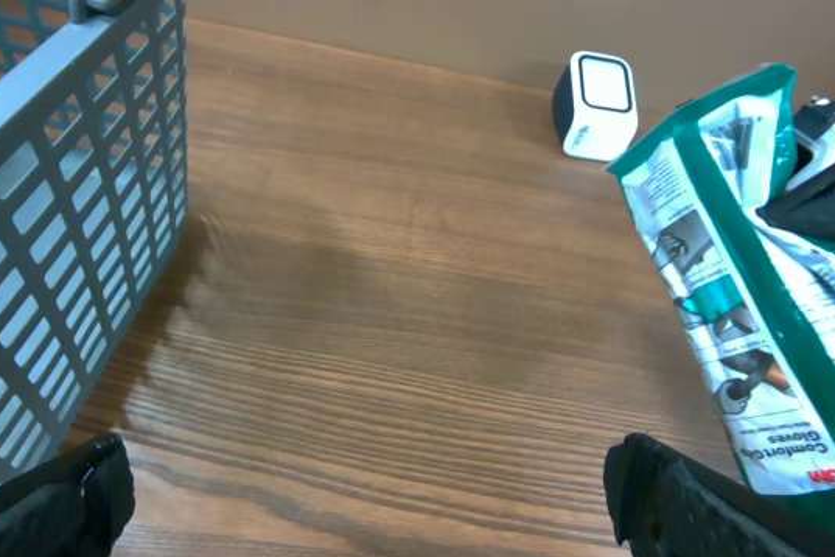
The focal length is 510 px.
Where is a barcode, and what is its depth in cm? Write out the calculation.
Position in the image: (733, 134)
Opposite edges: (733, 122), (733, 170)
Apparent span = 170 − 122 = 48 px
Physical span ≈ 2.9 cm
Depth = focal length × physical span / apparent span = 510 × 2.9 / 48 = 30.8 cm
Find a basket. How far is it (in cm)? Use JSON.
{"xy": [34, 164], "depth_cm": 22.5}
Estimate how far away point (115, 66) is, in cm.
26.3
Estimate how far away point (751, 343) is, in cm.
30.5
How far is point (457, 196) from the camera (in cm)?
58.8
